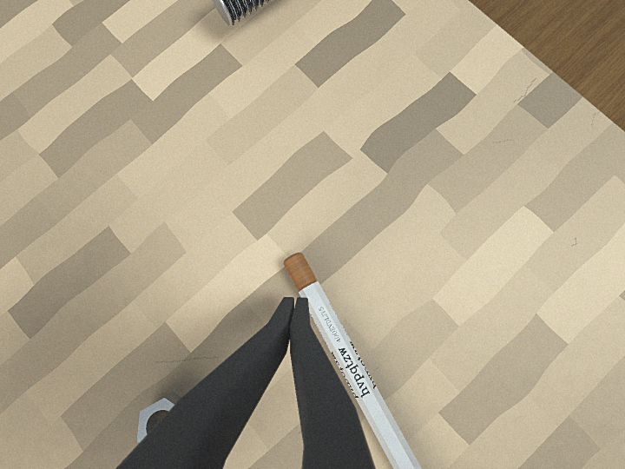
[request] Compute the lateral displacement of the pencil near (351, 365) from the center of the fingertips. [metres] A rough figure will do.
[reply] right 0.02 m
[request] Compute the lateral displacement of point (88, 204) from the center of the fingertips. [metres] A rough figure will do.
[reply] left 0.10 m
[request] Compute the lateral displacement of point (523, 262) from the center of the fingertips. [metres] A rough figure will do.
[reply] right 0.10 m
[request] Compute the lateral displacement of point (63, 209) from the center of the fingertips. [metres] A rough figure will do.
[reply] left 0.11 m
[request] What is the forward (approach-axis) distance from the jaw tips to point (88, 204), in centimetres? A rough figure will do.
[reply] around 3 cm
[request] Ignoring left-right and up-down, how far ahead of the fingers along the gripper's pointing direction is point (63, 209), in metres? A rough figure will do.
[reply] around 0.03 m
